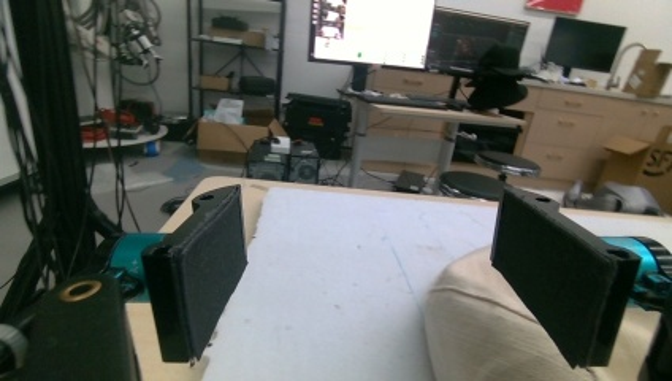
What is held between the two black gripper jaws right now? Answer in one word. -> nothing
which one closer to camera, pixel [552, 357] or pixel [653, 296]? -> Pixel [653, 296].
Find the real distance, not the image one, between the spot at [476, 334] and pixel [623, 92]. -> 3.52 meters.
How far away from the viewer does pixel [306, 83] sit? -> 3.03 meters.
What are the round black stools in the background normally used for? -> sitting on
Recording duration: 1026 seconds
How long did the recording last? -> 1026 seconds
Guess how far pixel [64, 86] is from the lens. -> 0.84 meters.
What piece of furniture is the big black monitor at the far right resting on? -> the wooden counter with drawers
